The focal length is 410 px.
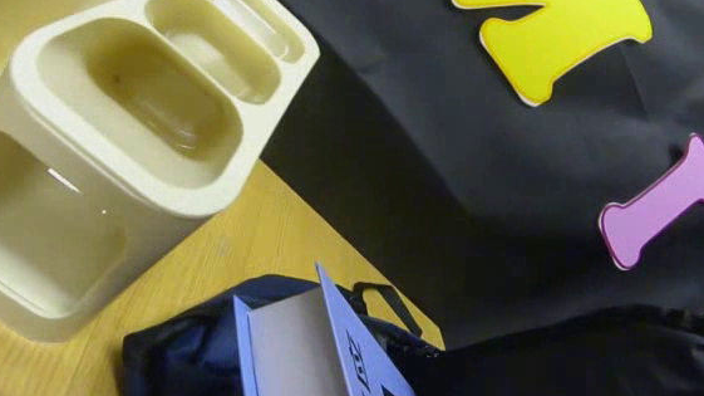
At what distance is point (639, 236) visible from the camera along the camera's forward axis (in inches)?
20.37

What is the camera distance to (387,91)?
47.5 cm

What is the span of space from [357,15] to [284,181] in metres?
0.272

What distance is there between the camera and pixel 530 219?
1.762ft

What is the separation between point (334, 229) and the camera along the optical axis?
0.593 m

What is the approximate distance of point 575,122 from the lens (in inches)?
18.97

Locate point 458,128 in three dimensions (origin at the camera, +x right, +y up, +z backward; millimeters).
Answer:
(137, 104, -496)

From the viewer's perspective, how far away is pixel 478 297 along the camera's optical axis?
0.641 meters

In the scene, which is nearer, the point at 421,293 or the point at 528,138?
the point at 528,138

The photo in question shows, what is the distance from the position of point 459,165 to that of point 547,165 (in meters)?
0.127

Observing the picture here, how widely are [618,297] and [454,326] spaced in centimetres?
31.5

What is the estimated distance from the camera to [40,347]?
144mm

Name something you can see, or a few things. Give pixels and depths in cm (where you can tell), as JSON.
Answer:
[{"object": "dark blue fabric schoolbag", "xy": [171, 366], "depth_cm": 17.2}, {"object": "pale blue cover", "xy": [353, 351]}]

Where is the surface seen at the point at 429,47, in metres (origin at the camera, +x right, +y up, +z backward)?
(0.097, 0.219, -0.464)

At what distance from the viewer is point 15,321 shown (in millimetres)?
132

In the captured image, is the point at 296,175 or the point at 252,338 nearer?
the point at 252,338

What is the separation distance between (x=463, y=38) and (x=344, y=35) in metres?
0.153

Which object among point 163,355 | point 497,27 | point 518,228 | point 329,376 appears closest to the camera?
point 329,376
